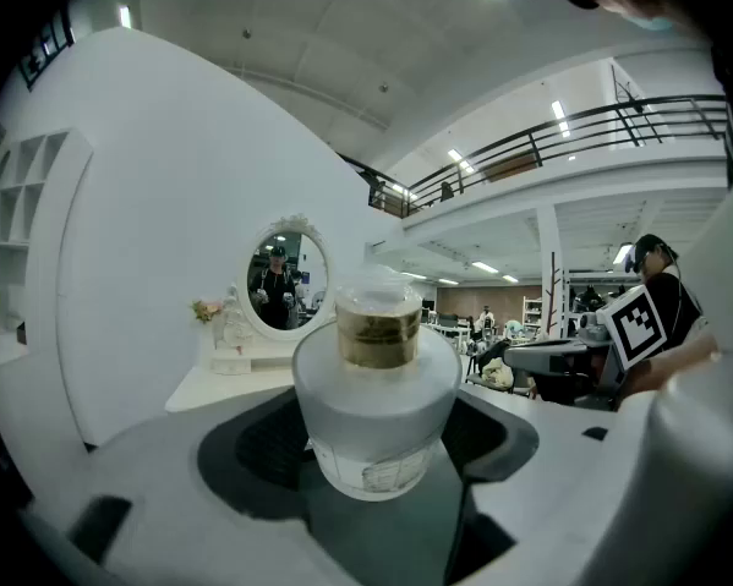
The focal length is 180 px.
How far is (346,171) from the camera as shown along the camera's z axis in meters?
1.240

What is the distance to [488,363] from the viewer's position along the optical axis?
1.651m

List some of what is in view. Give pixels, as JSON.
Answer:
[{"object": "small frosted bottle", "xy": [376, 400]}]

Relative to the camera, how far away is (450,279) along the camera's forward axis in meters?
6.365

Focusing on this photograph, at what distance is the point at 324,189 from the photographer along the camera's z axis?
1.130 m

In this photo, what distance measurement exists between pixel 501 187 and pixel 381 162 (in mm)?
3292

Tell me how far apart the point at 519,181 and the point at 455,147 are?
8.125 feet

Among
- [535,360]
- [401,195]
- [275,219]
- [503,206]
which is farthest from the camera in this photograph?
[401,195]

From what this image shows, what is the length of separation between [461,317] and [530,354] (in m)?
7.380

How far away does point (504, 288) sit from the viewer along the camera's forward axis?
5927 mm

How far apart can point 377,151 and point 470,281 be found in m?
5.466

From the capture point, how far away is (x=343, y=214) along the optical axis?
1208mm

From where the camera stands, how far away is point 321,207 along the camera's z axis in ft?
3.644

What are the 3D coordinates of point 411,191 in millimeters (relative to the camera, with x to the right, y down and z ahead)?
(1022, -2336, 3861)

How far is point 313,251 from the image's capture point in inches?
43.89

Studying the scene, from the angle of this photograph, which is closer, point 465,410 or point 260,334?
point 465,410

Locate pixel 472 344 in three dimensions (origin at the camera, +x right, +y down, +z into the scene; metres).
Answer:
(3.617, 1.754, 5.626)

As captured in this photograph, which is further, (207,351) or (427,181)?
(427,181)
